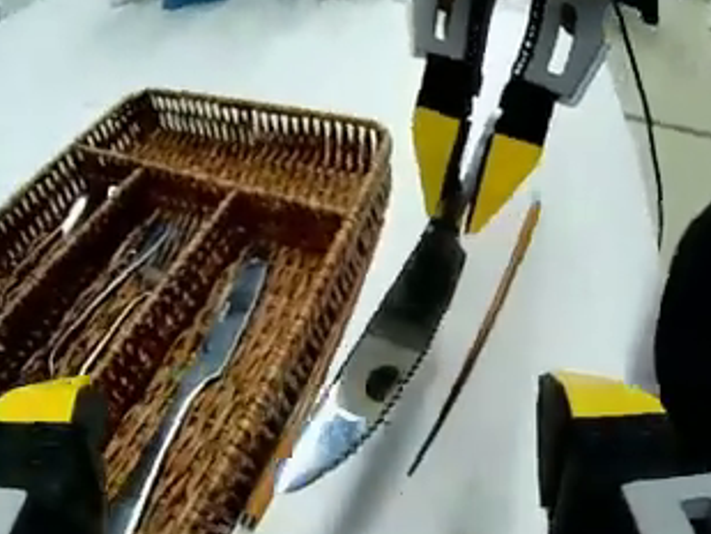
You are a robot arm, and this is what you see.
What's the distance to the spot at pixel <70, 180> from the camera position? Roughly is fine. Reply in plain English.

Looks like 354 mm.

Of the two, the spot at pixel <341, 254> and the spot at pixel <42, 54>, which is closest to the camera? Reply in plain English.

The spot at pixel <341, 254>, by the look of it.

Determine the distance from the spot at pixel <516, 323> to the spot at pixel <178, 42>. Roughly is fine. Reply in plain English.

Close to 571 mm.

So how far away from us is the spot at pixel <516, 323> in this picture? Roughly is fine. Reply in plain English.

I'd estimate 305 mm.

